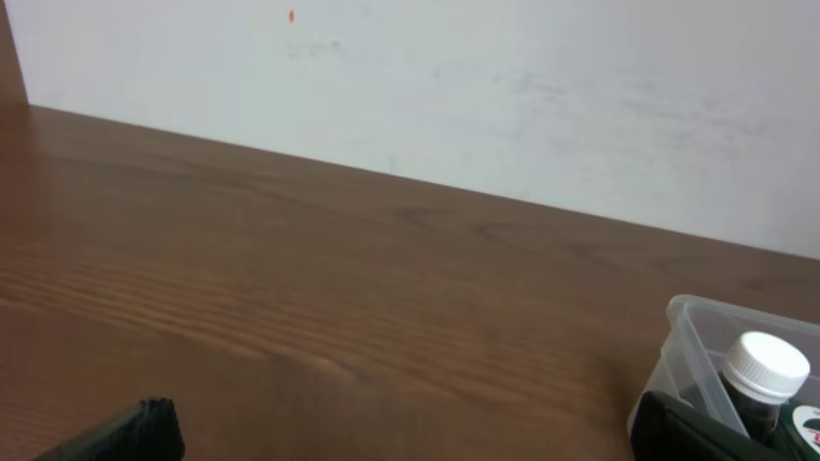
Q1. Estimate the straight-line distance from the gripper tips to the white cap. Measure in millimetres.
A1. 213

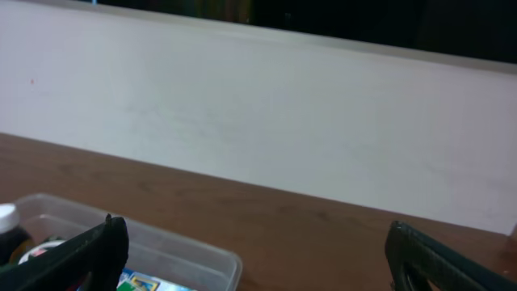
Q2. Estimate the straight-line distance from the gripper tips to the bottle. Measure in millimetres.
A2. 368

